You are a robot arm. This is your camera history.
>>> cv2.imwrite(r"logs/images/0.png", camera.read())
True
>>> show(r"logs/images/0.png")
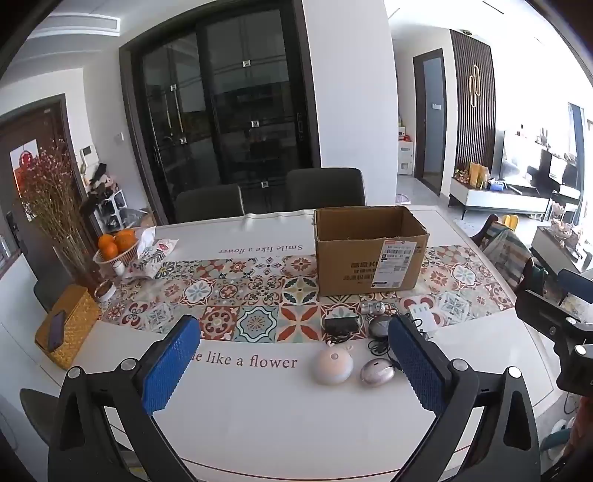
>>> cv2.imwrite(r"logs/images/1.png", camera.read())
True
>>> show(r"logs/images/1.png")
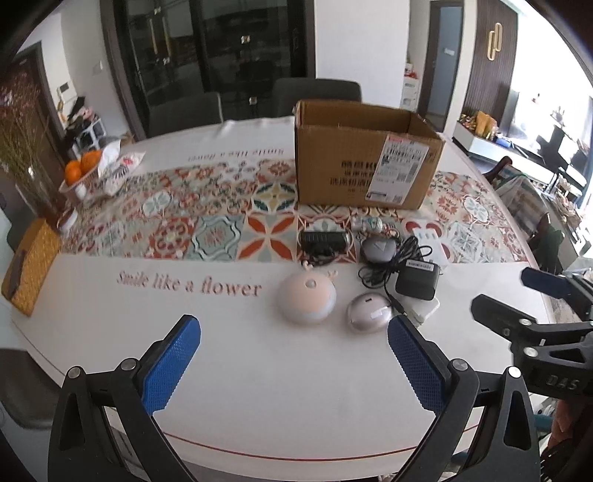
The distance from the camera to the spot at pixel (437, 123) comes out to one hundred two inches.
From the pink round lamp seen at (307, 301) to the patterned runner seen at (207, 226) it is nine inches.
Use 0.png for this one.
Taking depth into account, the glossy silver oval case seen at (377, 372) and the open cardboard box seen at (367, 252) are nine inches apart.
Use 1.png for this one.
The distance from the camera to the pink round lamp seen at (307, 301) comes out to ten inches.
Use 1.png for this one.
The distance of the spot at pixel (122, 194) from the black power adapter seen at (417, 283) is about twenty-eight inches.
